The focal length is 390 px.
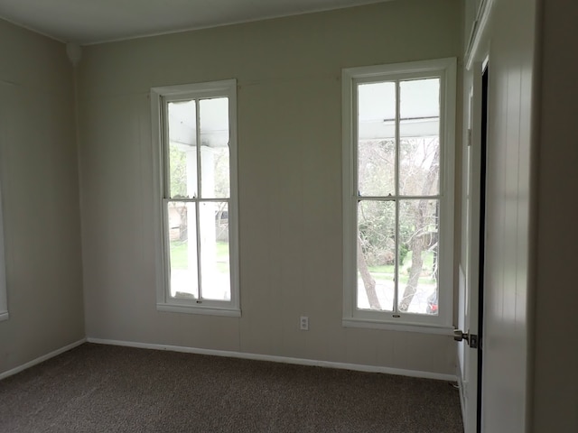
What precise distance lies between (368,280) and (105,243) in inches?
97.3

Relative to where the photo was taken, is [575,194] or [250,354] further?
[250,354]

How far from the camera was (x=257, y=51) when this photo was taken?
3.27 m

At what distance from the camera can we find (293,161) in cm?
322

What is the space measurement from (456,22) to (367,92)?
77 centimetres

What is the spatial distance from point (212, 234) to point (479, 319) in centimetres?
240

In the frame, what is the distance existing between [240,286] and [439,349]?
1663 millimetres

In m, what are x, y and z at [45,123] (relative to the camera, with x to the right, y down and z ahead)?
(-2.14, -0.82, 3.47)

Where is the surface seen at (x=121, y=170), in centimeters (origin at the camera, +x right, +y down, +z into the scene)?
(-155, -42, 366)

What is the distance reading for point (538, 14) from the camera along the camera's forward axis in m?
0.69

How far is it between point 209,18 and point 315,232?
194 cm

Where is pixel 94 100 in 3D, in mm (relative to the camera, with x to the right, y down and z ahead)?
(-1826, -1089, 3703)

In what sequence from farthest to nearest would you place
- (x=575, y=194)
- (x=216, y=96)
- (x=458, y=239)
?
(x=216, y=96), (x=458, y=239), (x=575, y=194)

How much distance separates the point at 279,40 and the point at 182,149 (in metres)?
1.26

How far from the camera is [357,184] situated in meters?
3.14

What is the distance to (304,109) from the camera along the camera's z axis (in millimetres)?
3172

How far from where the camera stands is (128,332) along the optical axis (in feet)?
12.4

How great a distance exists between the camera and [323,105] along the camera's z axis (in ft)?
10.2

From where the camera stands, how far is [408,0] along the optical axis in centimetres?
291

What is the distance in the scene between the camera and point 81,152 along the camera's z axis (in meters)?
3.77

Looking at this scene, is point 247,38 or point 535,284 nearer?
point 535,284

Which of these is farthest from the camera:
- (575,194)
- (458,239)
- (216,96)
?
(216,96)
